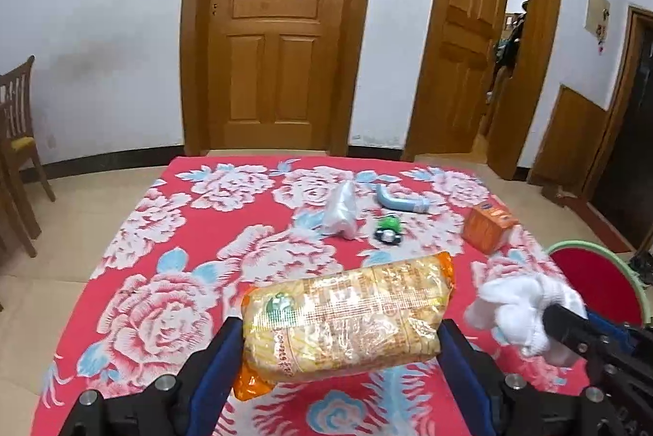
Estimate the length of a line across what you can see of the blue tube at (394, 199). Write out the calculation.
True size ~ 6.9 cm
Opposite edges: (376, 193), (428, 210)
Size in the image = sqrt((428 - 376)**2 + (210 - 193)**2) = 55 px
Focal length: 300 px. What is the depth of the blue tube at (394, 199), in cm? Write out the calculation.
Depth = focal length * true size / size in the image = 300 * 6.9 / 55 = 37.6 cm
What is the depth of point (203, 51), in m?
1.30
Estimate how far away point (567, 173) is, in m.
1.98
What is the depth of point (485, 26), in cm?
157.0
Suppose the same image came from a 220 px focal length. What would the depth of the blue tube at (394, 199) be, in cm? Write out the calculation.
Depth = focal length * true size / size in the image = 220 * 6.9 / 55 = 27.6 cm
